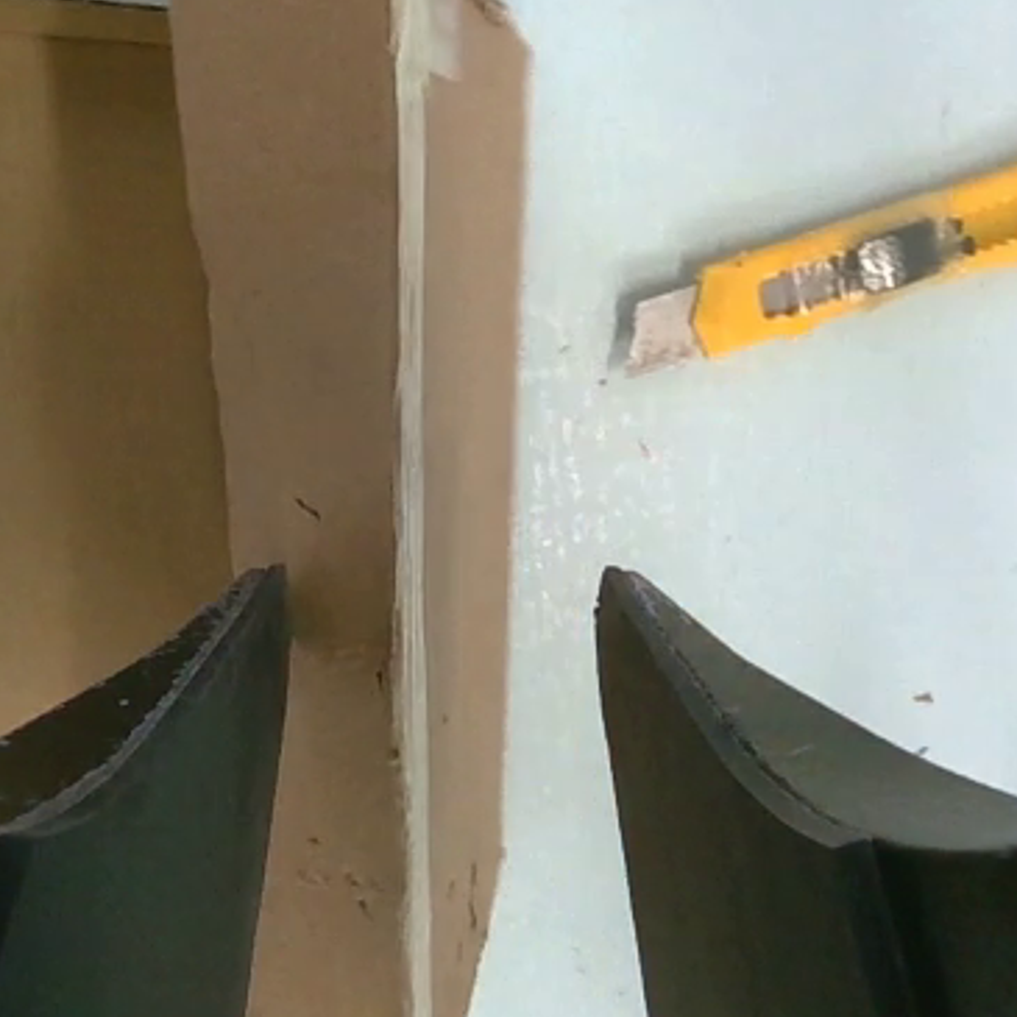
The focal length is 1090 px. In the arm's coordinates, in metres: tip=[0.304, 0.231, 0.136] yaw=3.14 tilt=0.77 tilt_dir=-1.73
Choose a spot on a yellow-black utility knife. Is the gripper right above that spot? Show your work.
Yellow-black utility knife: at (887, 260)
Where the gripper would land: (431, 585)
Offset right in the picture ≈ 0.132 m
Offset up in the picture ≈ 0.052 m
Picture right, in the arm's axes = (cos(yaw), sin(yaw)) = (cos(3.14), sin(3.14)) = (-1.000, 0.002)
Picture up, in the arm's axes = (-sin(yaw), cos(yaw)) = (-0.002, -1.000)
Move = offset right × picture right + offset up × picture up = 0.132 × (-1.000, 0.002) + 0.052 × (-0.002, -1.000) = (-0.132, -0.052) m
Goal = tip + move = (0.304, 0.231) + (-0.132, -0.052) = (0.172, 0.179) m
Length of the move = √((-0.132)² + (-0.052)²) = 0.142 m
Lined up (within 0.02 m)? 0.142 ≥ 0.02, so no
